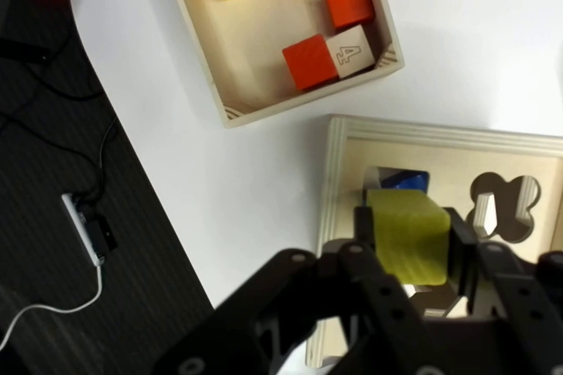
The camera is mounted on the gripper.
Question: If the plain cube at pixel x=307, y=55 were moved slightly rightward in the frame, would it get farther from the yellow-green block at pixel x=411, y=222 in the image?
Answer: No.

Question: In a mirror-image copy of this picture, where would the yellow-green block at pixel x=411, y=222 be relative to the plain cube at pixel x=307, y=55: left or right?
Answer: Left.

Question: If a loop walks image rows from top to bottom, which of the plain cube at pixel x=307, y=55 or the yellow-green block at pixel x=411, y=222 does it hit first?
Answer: The plain cube.

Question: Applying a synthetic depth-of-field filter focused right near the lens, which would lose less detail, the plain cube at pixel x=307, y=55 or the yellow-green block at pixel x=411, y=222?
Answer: The yellow-green block.

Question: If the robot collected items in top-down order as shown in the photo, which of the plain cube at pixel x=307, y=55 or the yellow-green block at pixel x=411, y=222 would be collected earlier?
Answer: The plain cube.

